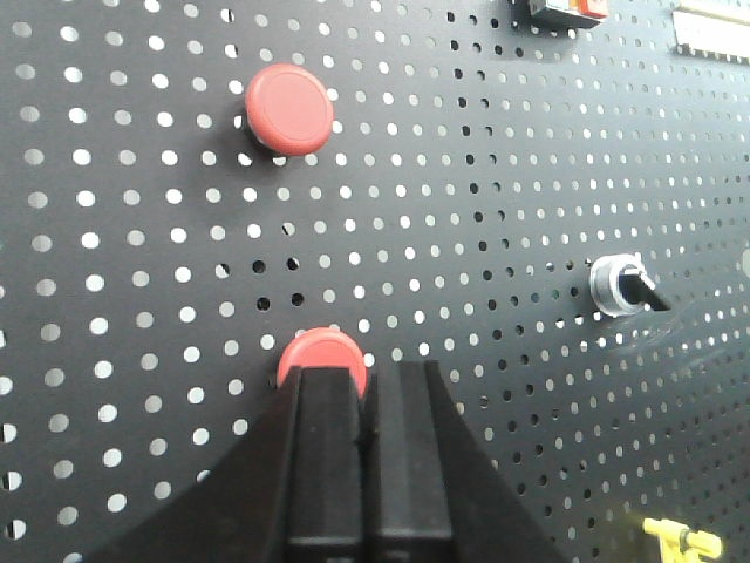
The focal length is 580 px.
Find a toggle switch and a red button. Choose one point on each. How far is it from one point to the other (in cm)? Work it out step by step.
Toggle switch: pixel (618, 285), depth ≈ 33.4 cm
Red button: pixel (325, 347), depth ≈ 23.4 cm
Offset across the image ≈ 16.3 cm
Depth offset = 33.4 - 23.4 = 10.0 cm
Straight-line distance = √(offset across the image² + depth offset²) = √(16.3² + 10.0²) = 19.1 cm
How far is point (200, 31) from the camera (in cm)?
24.4
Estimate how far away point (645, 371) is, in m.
0.365
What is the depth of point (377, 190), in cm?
27.9
